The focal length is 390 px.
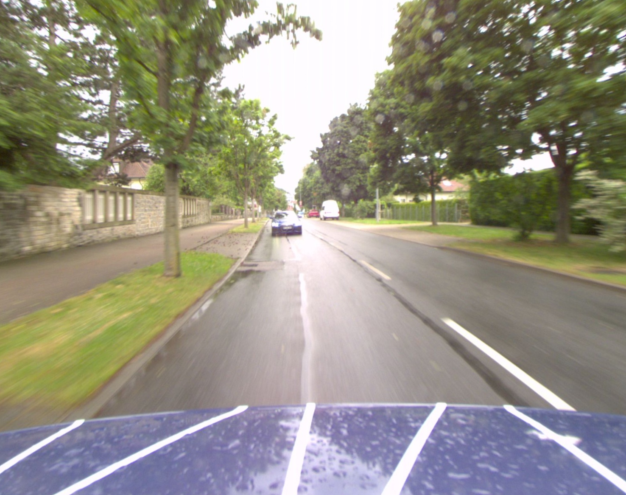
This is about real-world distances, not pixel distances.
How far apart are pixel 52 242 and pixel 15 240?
1.66m

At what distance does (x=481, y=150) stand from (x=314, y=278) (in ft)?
18.4

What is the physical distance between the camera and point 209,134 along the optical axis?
25.7 ft

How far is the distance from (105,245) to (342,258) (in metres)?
9.19

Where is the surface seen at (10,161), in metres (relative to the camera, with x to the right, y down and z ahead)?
(-7.89, -2.24, 9.85)

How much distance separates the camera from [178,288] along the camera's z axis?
7913mm

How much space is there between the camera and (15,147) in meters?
10.3

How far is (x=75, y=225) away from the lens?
1260 centimetres

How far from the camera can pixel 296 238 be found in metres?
20.7

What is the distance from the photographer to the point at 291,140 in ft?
89.2

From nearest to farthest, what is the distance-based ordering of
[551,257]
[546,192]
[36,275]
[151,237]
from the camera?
[36,275] → [551,257] → [546,192] → [151,237]

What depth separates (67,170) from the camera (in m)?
10.1

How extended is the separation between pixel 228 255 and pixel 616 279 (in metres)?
10.9

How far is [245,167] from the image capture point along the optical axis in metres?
29.2

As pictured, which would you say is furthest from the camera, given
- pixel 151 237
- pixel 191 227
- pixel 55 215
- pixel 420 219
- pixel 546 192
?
pixel 420 219

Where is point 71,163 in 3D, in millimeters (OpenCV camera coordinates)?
(-6599, -2295, 10311)

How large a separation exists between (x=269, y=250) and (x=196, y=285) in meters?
7.72

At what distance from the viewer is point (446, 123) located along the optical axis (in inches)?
518

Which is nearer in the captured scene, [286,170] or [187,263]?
[187,263]

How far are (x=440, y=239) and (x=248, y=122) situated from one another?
16.4m

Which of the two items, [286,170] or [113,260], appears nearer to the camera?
[113,260]

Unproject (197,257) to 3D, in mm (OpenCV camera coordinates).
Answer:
(-3626, 284, 12197)
